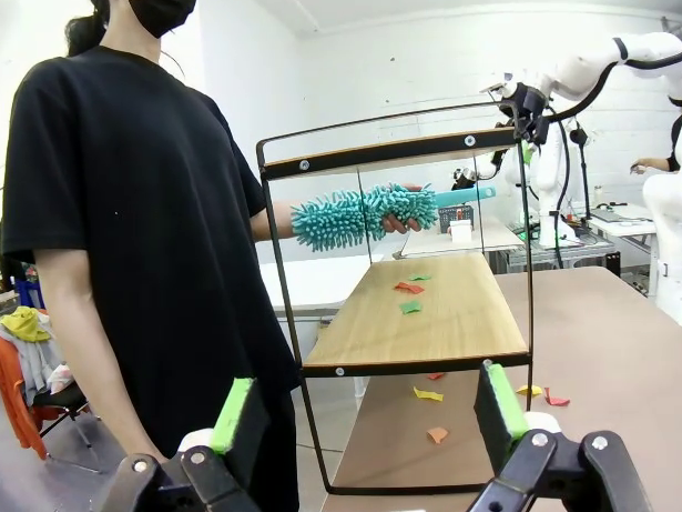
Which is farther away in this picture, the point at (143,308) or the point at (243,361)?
the point at (243,361)
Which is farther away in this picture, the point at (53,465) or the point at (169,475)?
the point at (53,465)
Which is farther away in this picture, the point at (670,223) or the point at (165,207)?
the point at (670,223)
